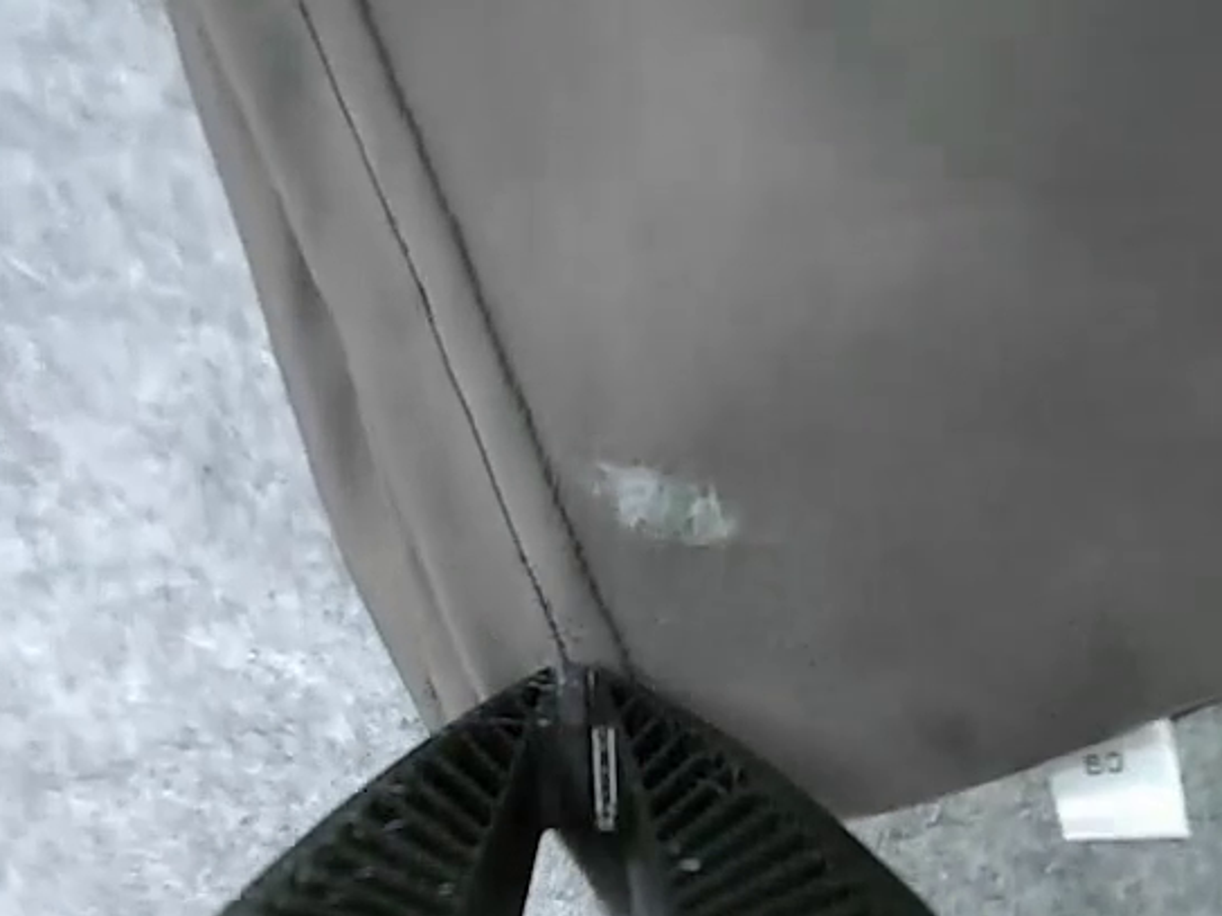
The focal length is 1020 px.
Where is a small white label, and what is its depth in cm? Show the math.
Pixel: (1115, 777)
Edges: (1052, 798), (1181, 777)
Apparent size = √((1181 − 1052)² + (798 − 777)²) = 131 px
Real size ≈ 1.8 cm
Depth = focal length × real size ÷ apparent size = 1020 × 1.8 ÷ 131 = 14.0 cm
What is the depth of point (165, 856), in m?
0.15
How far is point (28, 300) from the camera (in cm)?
12.9
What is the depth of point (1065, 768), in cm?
14.5
